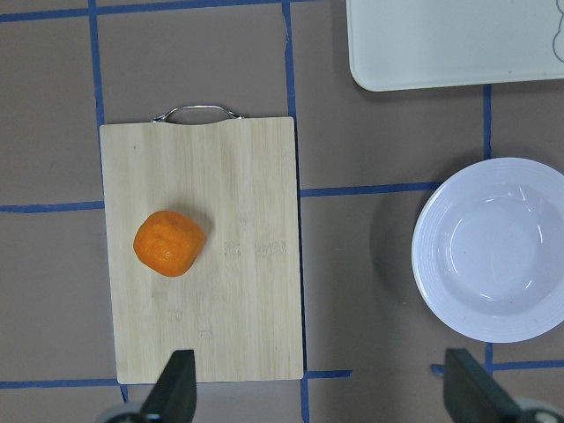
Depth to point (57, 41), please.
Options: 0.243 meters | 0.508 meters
0.508 meters

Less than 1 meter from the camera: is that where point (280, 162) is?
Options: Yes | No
Yes

